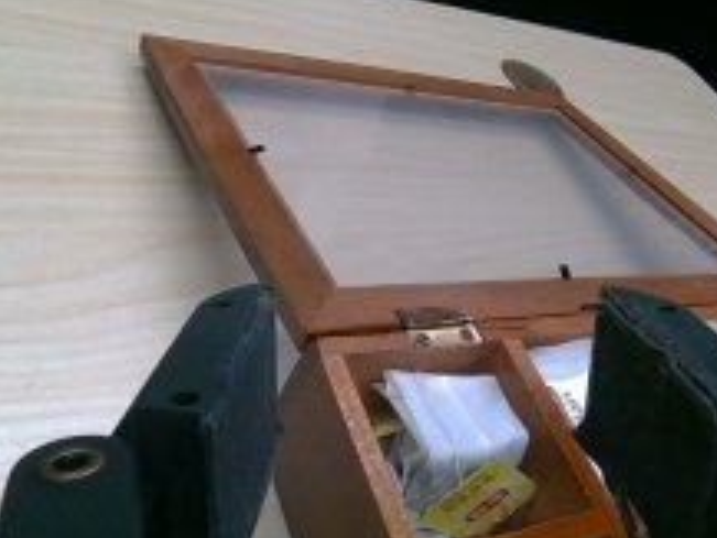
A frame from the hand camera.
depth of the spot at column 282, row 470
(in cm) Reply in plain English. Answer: In this image, the depth of the spot at column 282, row 470 is roughly 20.5 cm.
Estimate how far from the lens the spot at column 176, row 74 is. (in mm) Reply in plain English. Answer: The spot at column 176, row 74 sits 297 mm from the camera.
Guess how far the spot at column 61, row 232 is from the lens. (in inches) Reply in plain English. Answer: In this image, the depth of the spot at column 61, row 232 is roughly 9.7 in.
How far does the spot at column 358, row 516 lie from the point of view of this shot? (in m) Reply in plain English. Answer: The camera sees the spot at column 358, row 516 at a depth of 0.167 m.
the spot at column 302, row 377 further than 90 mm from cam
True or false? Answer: true
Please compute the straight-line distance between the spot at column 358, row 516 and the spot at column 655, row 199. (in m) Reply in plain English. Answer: The segment joining the spot at column 358, row 516 and the spot at column 655, row 199 has a length of 0.272 m.
